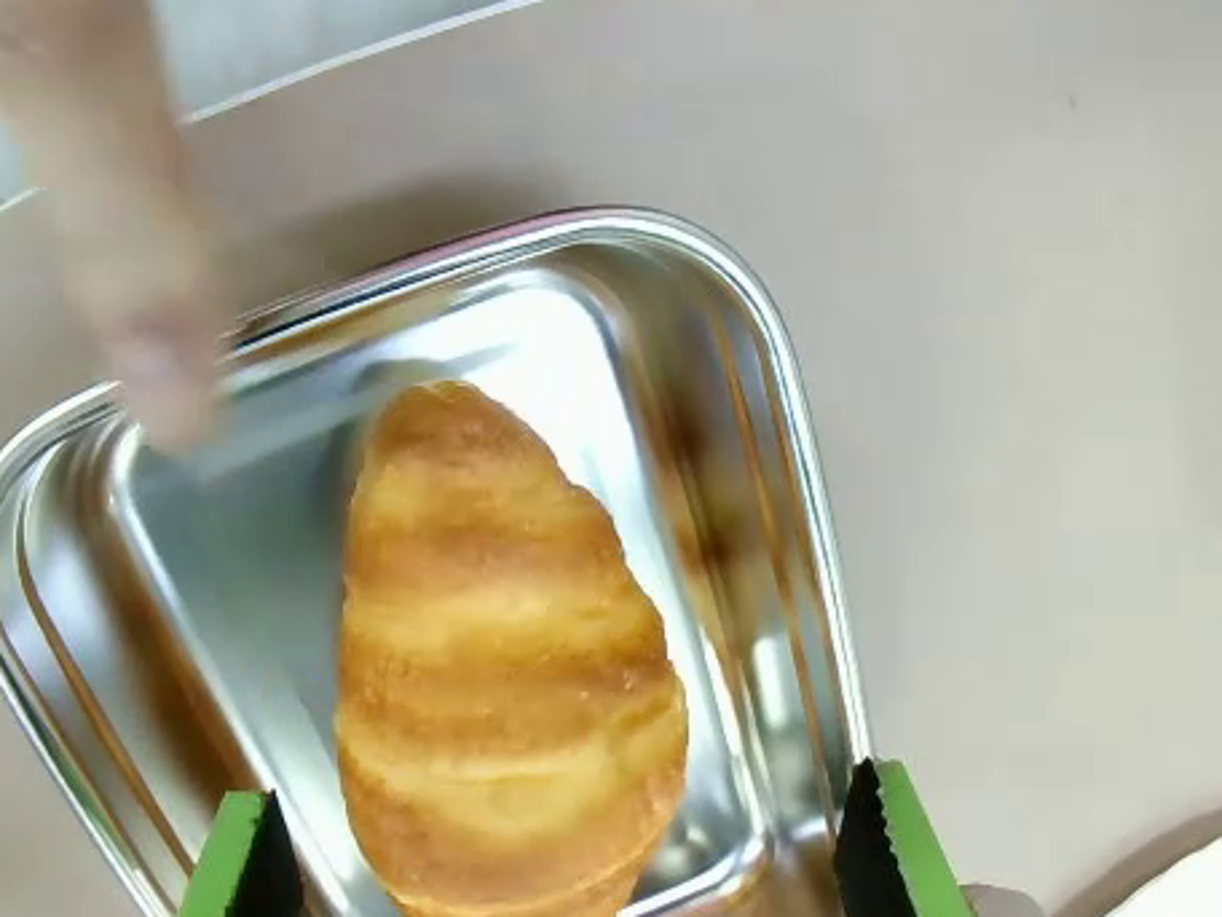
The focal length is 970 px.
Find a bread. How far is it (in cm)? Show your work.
Position in the image: (505, 690)
Edge pixels: (337, 695), (688, 715)
Size in the image = √((688 − 337)² + (715 − 695)²) = 352 px
Actual size ≈ 5.8 cm
Depth = focal length × actual size ÷ size in the image = 970 × 5.8 ÷ 352 = 16.0 cm
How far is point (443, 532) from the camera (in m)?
0.148
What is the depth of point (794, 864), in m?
0.225
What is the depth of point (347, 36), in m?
0.883
